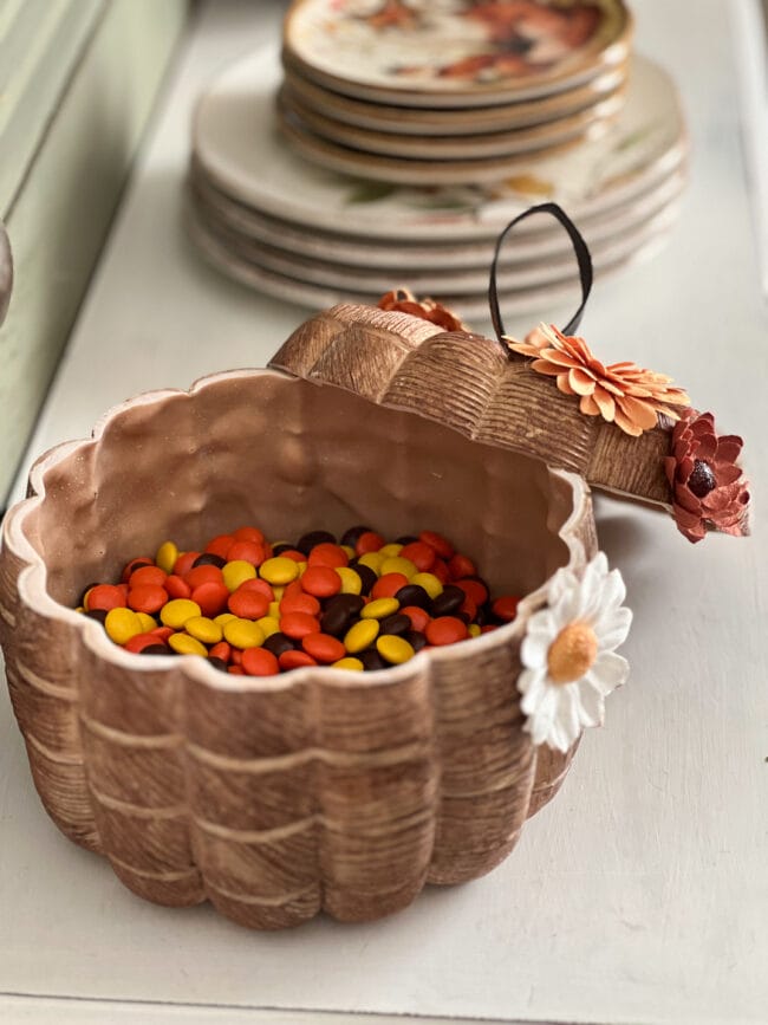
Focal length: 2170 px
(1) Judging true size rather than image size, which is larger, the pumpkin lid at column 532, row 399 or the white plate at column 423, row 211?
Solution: the white plate
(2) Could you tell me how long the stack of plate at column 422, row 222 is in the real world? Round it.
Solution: 9 in
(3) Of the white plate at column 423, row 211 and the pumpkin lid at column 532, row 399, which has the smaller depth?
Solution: the pumpkin lid
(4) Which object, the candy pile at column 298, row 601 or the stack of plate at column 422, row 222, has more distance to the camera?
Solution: the stack of plate
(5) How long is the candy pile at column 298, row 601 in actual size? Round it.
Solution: 7 in
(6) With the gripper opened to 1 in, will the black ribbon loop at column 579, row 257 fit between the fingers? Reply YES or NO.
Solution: NO
